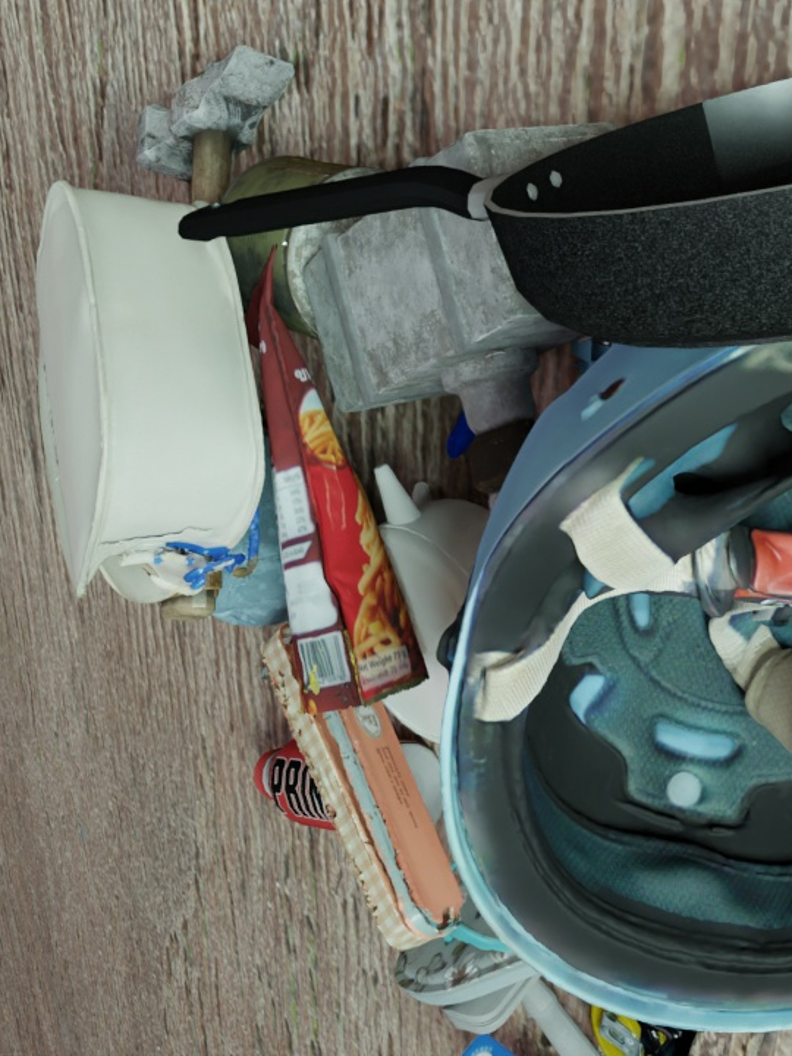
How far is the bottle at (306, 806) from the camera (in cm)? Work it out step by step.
Edges: (254, 785), (440, 785)
True span ≈ 12.1 cm
Apparent span = 440 - 254 = 186 px
Focal length ≈ 1350 px
Distance = focal length * true span / apparent span = 1350 * 12.1 / 186 = 87.8 cm
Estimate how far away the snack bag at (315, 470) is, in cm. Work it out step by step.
Edges: (264, 269), (397, 692)
True span ≈ 21.3 cm
Apparent span = sqrt((397 - 264)^2 + (692 - 269)^2) = 443 px
Distance = focal length * true span / apparent span = 1350 * 21.3 / 443 = 64.9 cm
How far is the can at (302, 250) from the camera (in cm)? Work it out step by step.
Edges: (348, 165), (290, 329)
True span ≈ 9.0 cm
Apparent span = sqrt((348 - 290)^2 + (329 - 165)^2) = 174 px
Distance = focal length * true span / apparent span = 1350 * 9.0 / 174 = 69.8 cm
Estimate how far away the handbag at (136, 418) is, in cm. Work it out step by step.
Edges: (136, 196), (157, 602)
True span ≈ 20.6 cm
Apparent span = sqrt((157 - 136)^2 + (602 - 196)^2) = 407 px
Distance = focal length * true span / apparent span = 1350 * 20.6 / 407 = 68.3 cm
